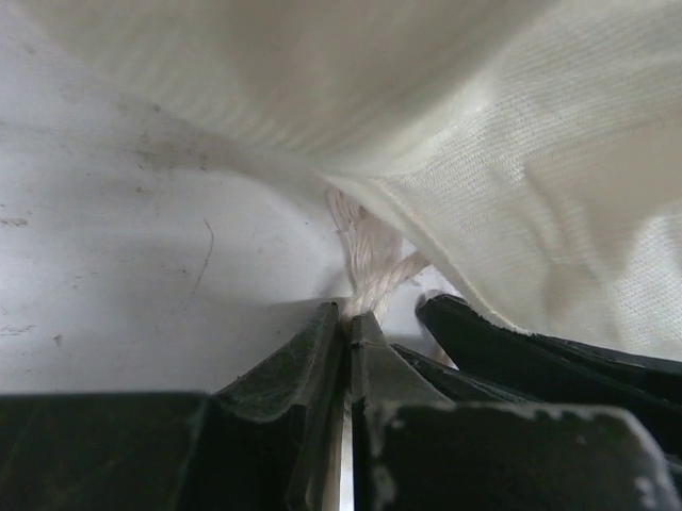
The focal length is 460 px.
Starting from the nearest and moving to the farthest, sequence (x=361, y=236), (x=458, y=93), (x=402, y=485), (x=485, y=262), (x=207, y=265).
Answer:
(x=402, y=485) < (x=458, y=93) < (x=485, y=262) < (x=207, y=265) < (x=361, y=236)

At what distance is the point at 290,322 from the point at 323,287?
0.050ft

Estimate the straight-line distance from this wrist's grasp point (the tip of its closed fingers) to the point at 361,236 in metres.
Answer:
0.026

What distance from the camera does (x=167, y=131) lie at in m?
0.112

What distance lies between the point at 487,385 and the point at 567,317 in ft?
0.218

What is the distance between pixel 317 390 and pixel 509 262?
0.143ft

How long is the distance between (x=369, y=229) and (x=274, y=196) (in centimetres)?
3.7

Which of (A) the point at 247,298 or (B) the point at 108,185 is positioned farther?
(A) the point at 247,298

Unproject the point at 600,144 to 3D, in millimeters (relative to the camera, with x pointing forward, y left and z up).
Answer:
(61, -35, 15)

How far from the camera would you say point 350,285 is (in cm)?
15.6

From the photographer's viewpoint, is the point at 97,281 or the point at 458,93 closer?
the point at 458,93

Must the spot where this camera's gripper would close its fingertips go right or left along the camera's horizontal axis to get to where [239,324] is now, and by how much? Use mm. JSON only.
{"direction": "left", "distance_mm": 31}

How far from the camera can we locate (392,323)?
0.565 feet

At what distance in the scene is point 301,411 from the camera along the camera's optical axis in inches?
2.63

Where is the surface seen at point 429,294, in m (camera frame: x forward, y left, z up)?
(0.180, -0.035, -0.015)

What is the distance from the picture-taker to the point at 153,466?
0.101 feet

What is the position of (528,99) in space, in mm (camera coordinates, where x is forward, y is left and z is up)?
(63, -26, 22)

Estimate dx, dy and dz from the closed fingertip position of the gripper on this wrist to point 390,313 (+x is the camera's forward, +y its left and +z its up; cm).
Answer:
(2.1, -1.6, -0.3)

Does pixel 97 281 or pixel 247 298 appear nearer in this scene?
pixel 97 281

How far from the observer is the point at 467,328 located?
6.59 inches

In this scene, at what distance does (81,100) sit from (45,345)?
0.182 feet

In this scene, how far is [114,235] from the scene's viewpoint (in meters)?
0.110

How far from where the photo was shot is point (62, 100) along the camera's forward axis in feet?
0.323

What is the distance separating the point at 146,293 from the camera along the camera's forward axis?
118mm

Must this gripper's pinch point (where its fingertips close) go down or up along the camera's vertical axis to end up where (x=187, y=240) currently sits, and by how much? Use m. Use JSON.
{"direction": "up", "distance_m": 0.023}

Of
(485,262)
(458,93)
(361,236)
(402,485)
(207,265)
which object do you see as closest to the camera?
(402,485)
